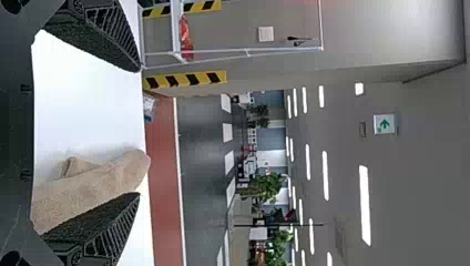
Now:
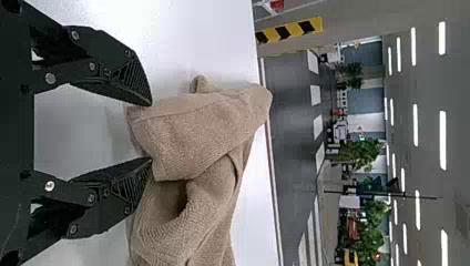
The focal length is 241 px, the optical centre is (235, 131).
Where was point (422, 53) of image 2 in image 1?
[310, 104]
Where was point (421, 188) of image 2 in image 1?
[314, 217]
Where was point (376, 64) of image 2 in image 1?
[280, 108]
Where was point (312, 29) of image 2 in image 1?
[217, 80]
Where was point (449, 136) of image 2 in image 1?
[329, 172]
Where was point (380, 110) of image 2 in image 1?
[283, 147]
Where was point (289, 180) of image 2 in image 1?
[199, 216]
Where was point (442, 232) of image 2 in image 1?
[328, 254]
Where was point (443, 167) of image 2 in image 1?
[326, 198]
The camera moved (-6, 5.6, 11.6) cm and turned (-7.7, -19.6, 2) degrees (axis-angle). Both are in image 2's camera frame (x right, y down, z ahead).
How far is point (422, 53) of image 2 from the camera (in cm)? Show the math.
Match in image 1: (310, 104)
Lens distortion: small
Without the rotation = (310, 104) rotated by (7.7, 19.6, -2) degrees = (418, 56)
Disparity in x = 418 - 422 = -4 px, too small to triangulate
Depth by eye: about 613.7 cm
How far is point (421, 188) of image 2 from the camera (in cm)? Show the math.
Match in image 1: (314, 217)
Lens distortion: small
Without the rotation = (314, 217) rotated by (7.7, 19.6, -2) degrees = (419, 190)
Disparity in x = 419 - 421 = -2 px, too small to triangulate
Depth by eye: about 676.8 cm
